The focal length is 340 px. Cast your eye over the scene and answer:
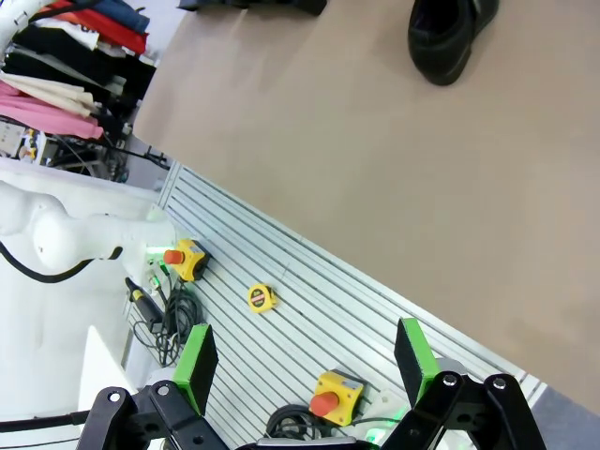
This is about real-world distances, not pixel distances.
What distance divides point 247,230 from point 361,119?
0.39 metres

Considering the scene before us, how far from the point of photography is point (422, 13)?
13.22 inches

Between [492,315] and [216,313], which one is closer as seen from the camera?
[492,315]

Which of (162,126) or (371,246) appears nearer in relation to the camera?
(371,246)

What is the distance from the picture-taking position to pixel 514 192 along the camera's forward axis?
13.90 inches

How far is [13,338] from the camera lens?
1453 millimetres

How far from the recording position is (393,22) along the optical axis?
459mm

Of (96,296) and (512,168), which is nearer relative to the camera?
(512,168)

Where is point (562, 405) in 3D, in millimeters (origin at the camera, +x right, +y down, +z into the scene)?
(966, 631, 859)

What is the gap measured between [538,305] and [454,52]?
0.32 meters

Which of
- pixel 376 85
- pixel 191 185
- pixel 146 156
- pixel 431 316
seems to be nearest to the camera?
pixel 376 85

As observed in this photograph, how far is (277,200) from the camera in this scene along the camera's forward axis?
1.807 ft

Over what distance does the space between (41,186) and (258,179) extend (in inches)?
58.93

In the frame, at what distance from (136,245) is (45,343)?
162.6 centimetres

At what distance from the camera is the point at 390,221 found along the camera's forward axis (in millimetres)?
441

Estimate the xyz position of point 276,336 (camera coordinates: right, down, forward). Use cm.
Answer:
(-5.0, 21.5, 69.3)

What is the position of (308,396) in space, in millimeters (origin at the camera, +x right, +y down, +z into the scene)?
(19, 327, 635)

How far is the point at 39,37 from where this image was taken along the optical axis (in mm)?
1041

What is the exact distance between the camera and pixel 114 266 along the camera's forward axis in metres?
1.93

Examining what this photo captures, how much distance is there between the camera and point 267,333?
706 millimetres

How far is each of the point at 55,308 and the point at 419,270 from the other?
2097 millimetres

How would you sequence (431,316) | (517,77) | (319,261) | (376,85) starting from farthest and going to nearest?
(319,261) → (431,316) → (376,85) → (517,77)

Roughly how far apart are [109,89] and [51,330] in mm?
1486
